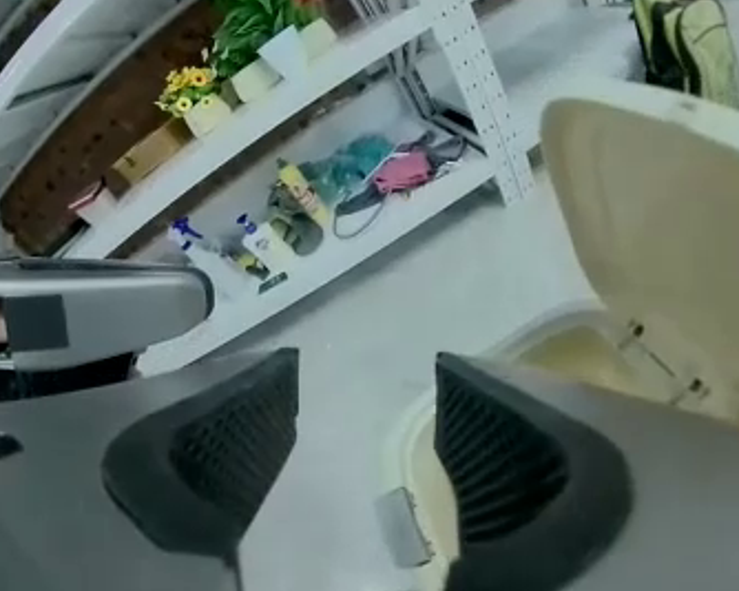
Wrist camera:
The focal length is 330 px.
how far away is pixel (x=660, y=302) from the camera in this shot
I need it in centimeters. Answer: Somewhere near 18.3 centimeters.
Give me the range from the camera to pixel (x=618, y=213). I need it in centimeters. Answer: Maybe 15.2 centimeters.
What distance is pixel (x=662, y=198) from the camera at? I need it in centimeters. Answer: I'd say 10.8 centimeters.
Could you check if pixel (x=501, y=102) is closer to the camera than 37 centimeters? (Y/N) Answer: N
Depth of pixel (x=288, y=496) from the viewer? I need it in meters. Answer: Roughly 0.798 meters from the viewpoint.
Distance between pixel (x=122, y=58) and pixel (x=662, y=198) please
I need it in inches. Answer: Roughly 56.1 inches in a straight line.
